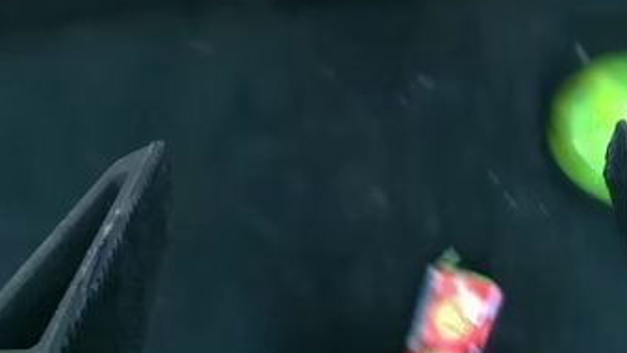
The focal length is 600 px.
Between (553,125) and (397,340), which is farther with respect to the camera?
(397,340)

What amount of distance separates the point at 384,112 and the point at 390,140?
0.013 meters

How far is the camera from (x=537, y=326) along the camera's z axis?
286 mm

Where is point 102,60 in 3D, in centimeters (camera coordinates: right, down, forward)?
(-8.5, -4.7, 24.8)

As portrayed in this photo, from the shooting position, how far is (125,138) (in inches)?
9.90

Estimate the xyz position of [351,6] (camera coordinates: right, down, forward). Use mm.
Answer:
(17, -74, 259)

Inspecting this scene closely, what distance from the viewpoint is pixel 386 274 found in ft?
0.894

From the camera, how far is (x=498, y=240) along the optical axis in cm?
28.0

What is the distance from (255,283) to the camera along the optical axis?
0.265 m

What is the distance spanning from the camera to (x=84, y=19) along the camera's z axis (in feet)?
0.805

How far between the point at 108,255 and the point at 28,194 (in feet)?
0.591

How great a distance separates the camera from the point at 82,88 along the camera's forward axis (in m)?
0.248

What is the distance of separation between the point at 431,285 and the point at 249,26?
0.139 metres

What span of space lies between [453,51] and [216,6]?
106 millimetres

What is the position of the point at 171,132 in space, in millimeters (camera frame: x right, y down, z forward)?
(-59, -18, 254)

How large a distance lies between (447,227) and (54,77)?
18.1 centimetres

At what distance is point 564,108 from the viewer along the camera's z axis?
24.4cm

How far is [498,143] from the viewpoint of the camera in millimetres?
275

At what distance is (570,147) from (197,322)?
0.575 feet

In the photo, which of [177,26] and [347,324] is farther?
[347,324]
